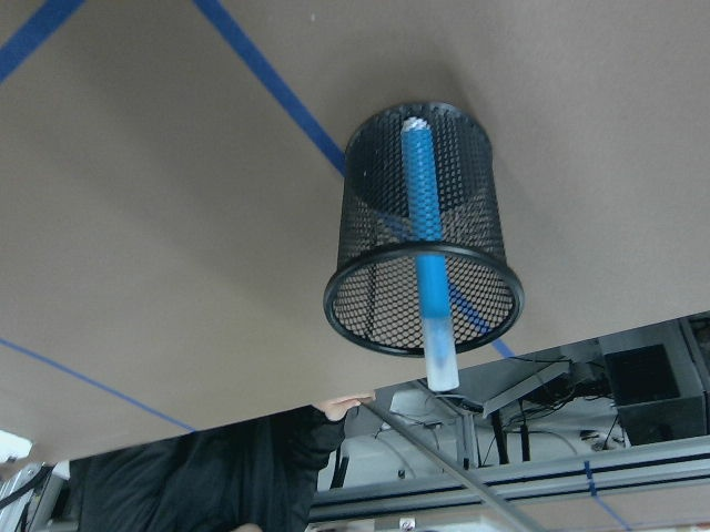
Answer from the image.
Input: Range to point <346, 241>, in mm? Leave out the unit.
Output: 240
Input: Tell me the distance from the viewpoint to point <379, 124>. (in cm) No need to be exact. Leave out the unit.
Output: 26
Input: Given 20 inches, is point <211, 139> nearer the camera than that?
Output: Yep
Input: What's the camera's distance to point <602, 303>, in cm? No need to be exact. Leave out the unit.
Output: 38
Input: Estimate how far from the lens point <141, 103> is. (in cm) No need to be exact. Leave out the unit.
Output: 27
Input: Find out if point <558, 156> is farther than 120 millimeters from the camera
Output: Yep
